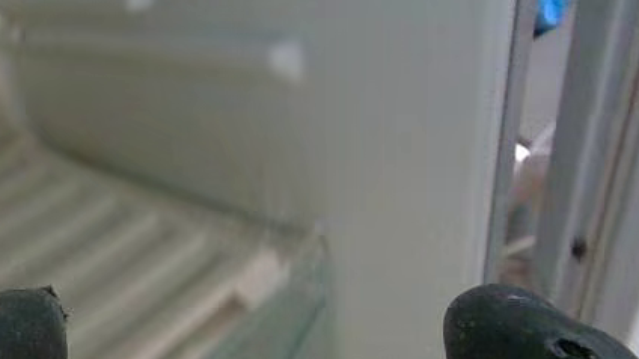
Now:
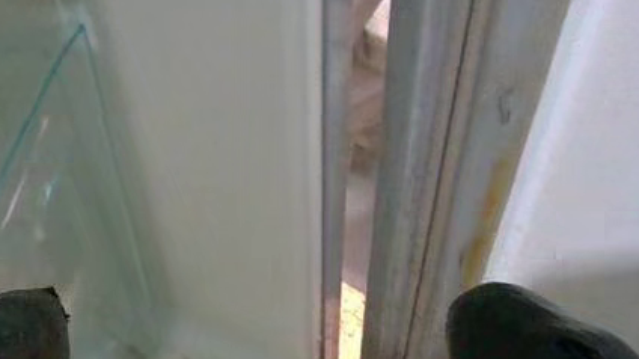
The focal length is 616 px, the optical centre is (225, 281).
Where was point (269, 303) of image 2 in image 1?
out of view
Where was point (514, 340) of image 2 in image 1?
on the gripper
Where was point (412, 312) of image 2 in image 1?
out of view
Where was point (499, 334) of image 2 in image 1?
on the gripper
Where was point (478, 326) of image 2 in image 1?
on the gripper
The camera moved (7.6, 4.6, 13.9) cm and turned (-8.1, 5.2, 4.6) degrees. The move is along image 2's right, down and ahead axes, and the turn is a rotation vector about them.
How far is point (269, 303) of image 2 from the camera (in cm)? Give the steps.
Match in image 1: out of view, so can't triangulate
Estimated depth ≈ 29.8 cm
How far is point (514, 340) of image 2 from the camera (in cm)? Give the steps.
Match in image 1: it moves with the camera, so can't triangulate
Estimated depth ≈ 8.5 cm
